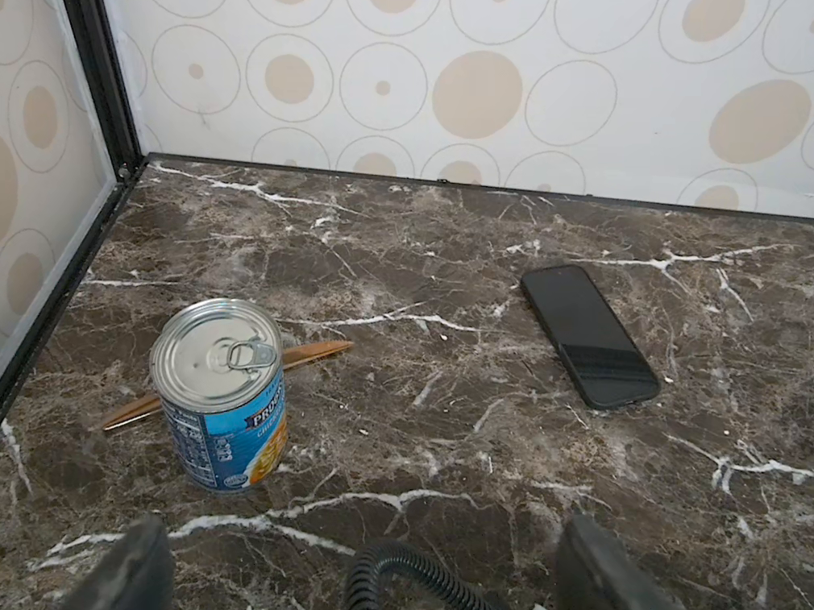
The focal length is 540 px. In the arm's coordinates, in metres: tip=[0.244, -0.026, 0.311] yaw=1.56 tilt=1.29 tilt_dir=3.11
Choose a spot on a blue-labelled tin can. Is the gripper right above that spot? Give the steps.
Blue-labelled tin can: pixel (219, 406)
Spot straight below the gripper: below the picture
Gap right in the picture ≈ -0.067 m
Gap up in the picture ≈ 0.147 m
Picture right, in the arm's axes = (cos(yaw), sin(yaw)) = (cos(1.56), sin(1.56)) = (0.011, 1.000)
Picture up, in the arm's axes = (-sin(yaw), cos(yaw)) = (-1.000, 0.011)
Move = gap right × picture right + gap up × picture up = -0.067 × (0.011, 1.000) + 0.147 × (-1.000, 0.011) = (-0.148, -0.065) m
Target = tip + move = (0.244, -0.026) + (-0.148, -0.065) = (0.096, -0.091) m
Length of the move = √((-0.148)² + (-0.065)²) = 0.162 m
Lined up (within 0.02 m)? 0.162 ≥ 0.02, so no
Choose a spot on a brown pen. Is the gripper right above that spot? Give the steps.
Brown pen: pixel (316, 351)
Spot straight below the gripper: below the picture
Gap right in the picture ≈ -0.010 m
Gap up in the picture ≈ 0.266 m
Picture right, in the arm's axes = (cos(yaw), sin(yaw)) = (cos(1.56), sin(1.56)) = (0.011, 1.000)
Picture up, in the arm's axes = (-sin(yaw), cos(yaw)) = (-1.000, 0.011)
Move = gap right × picture right + gap up × picture up = -0.010 × (0.011, 1.000) + 0.266 × (-1.000, 0.011) = (-0.266, -0.007) m
Target = tip + move = (0.244, -0.026) + (-0.266, -0.007) = (-0.022, -0.033) m
Length of the move = √((-0.266)² + (-0.007)²) = 0.266 m
Lined up (within 0.02 m)? 0.266 ≥ 0.02, so no
